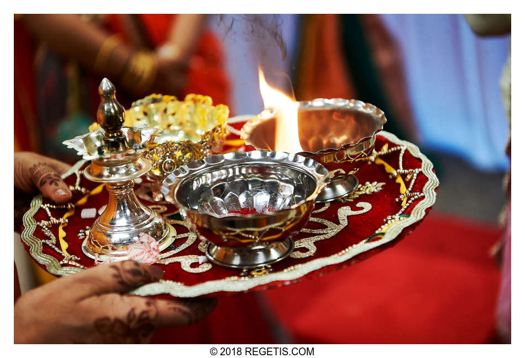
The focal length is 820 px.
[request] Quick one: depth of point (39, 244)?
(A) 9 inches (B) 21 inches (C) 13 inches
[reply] (B) 21 inches
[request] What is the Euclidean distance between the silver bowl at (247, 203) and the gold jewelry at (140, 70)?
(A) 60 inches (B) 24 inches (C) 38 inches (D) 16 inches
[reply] (D) 16 inches
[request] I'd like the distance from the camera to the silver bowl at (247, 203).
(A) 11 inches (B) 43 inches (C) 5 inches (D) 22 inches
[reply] (D) 22 inches
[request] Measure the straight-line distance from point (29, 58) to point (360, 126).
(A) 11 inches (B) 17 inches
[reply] (B) 17 inches
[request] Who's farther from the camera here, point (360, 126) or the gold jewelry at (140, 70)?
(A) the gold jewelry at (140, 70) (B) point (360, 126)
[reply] (A) the gold jewelry at (140, 70)
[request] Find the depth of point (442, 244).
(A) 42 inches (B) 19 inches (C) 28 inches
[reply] (A) 42 inches
